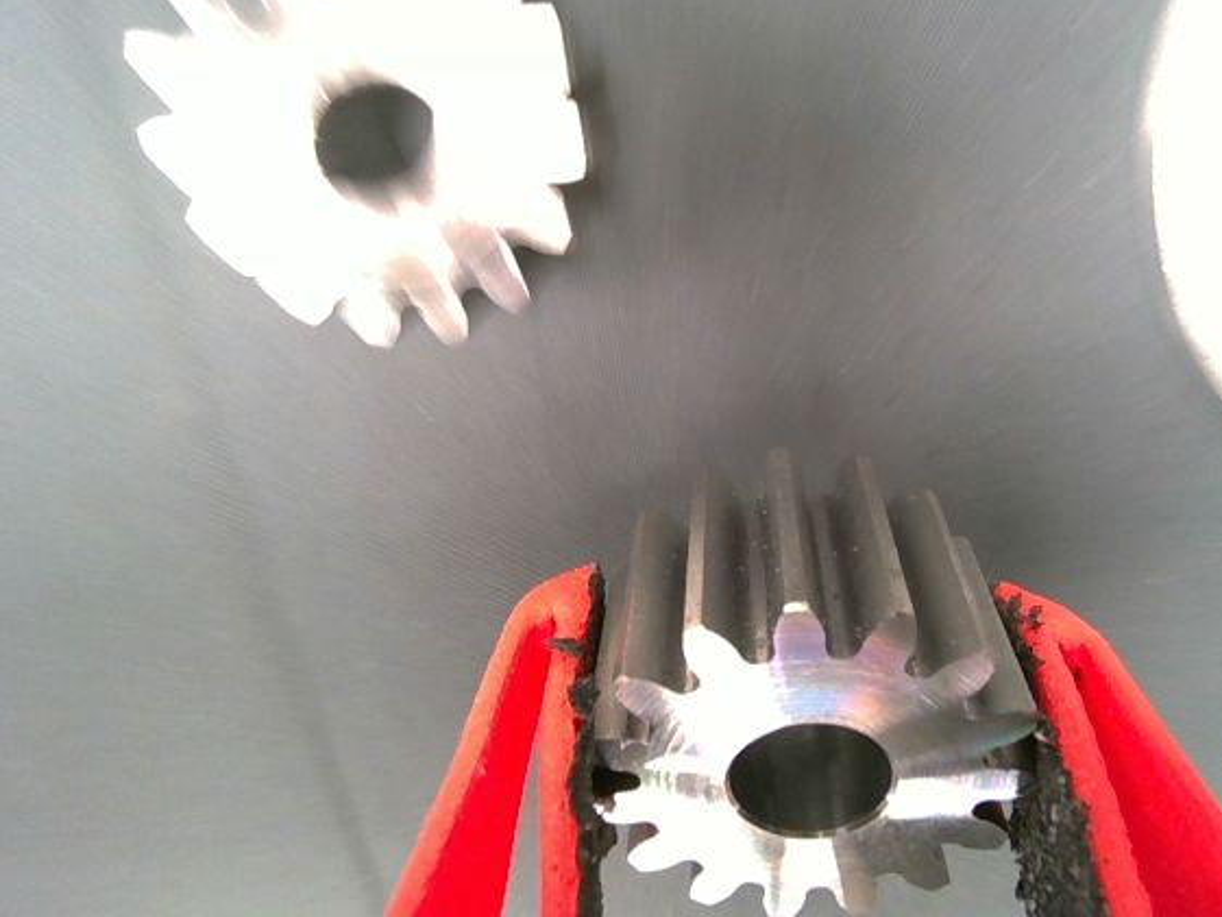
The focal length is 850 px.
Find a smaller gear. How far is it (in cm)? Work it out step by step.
Location: (364, 142)
Edges: (145, 145), (566, 72)
Apparent size = √((566 - 145)² + (145 - 72)²) = 427 px
True size ≈ 5.7 cm
Distance from the camera = focal length × true size / apparent size = 850 × 5.7 / 427 = 11.3 cm
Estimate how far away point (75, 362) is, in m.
0.134
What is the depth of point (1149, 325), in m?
0.137
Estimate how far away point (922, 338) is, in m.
0.137
